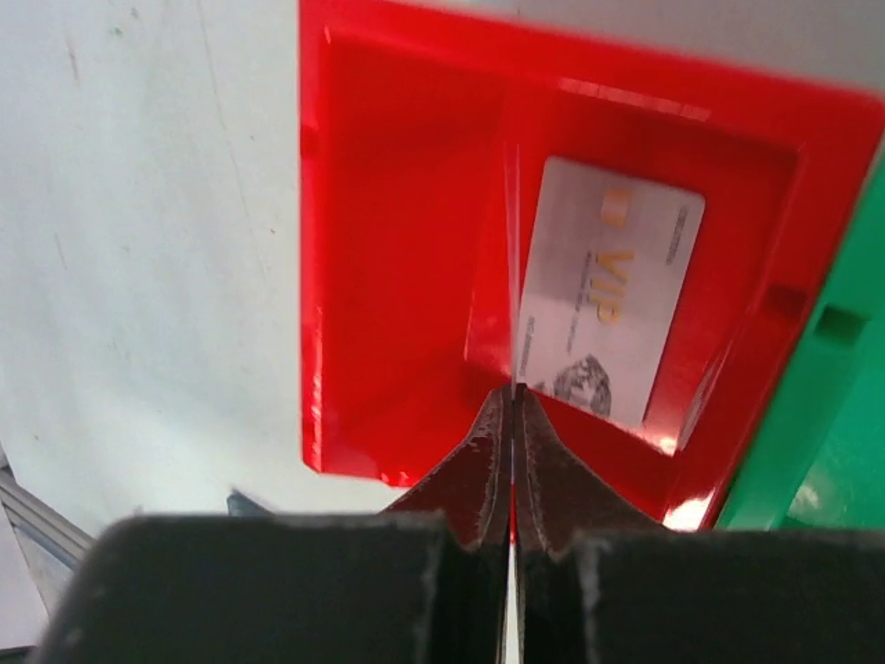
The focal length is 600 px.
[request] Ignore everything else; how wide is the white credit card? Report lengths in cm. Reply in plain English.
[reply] I'd estimate 5.3 cm.
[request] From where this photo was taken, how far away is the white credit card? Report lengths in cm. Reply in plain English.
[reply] I'd say 19.1 cm.
